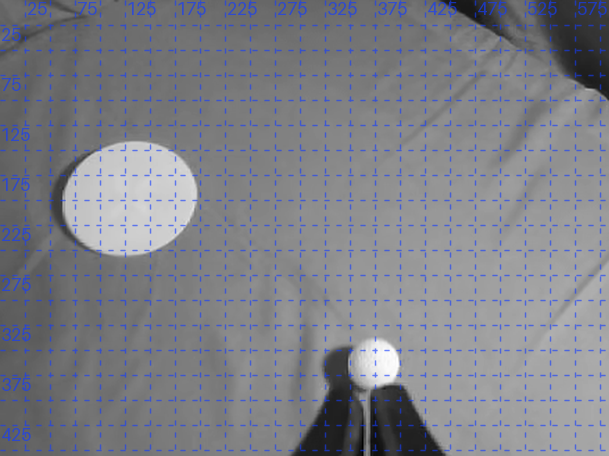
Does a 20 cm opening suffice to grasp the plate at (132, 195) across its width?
yes
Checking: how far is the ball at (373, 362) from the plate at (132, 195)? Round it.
29 cm
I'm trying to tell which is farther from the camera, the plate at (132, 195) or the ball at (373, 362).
the plate
